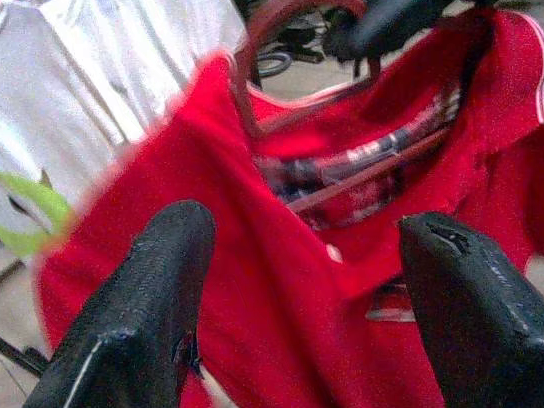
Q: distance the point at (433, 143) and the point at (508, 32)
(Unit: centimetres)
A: about 7.9 centimetres
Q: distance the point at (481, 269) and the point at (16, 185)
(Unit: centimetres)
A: about 84.4 centimetres
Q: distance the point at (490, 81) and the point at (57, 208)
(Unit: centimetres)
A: about 77.4 centimetres
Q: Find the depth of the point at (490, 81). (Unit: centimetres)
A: about 25.1 centimetres
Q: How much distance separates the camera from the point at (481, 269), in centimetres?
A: about 7.0 centimetres
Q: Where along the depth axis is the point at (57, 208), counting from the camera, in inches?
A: about 30.9 inches
